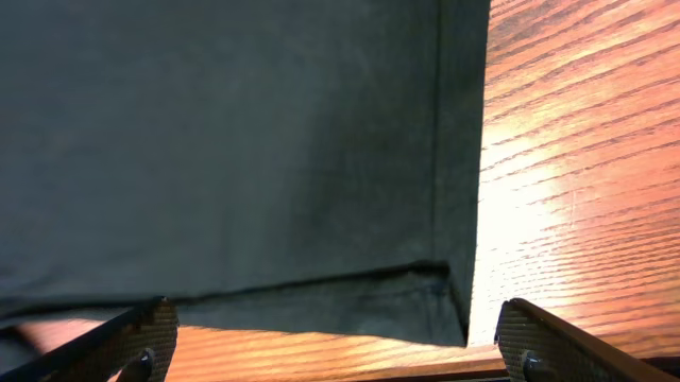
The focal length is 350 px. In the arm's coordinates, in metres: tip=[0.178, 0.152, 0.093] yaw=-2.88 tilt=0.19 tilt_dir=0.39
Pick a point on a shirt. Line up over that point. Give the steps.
Shirt: at (234, 138)
Spot straight below the gripper: (373, 174)
Error right in the picture: about -0.078 m
Error up in the picture: about 0.015 m
Picture right, in the arm's axes = (cos(yaw), sin(yaw)) = (cos(-2.88), sin(-2.88)) = (-0.966, -0.259)
Picture up, in the arm's axes = (-sin(yaw), cos(yaw)) = (0.259, -0.966)
Move = error right * picture right + error up * picture up = -0.078 * (-0.966, -0.259) + 0.015 * (0.259, -0.966) = (0.079, 0.006) m
Target = tip + move = (0.178, 0.152) + (0.079, 0.006) = (0.257, 0.158) m
Distance to move = sqrt(0.079^2 + 0.006^2) = 0.079 m
Lined up already (within 0.02 m)? 0.079 >= 0.02, so no
